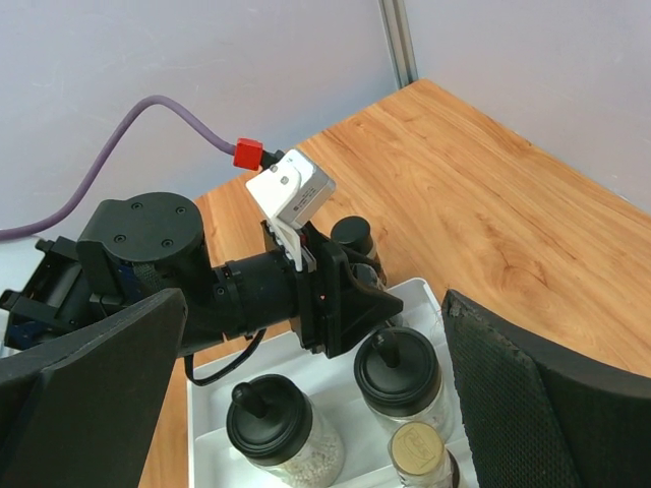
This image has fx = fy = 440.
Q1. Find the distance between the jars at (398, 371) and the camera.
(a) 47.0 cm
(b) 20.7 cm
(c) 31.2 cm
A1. (c) 31.2 cm

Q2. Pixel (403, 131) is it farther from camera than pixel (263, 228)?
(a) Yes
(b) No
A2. (a) Yes

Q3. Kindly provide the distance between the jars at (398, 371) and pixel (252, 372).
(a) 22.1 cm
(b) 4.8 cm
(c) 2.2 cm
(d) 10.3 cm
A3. (a) 22.1 cm

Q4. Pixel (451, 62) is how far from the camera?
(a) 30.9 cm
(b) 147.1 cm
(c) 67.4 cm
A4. (c) 67.4 cm

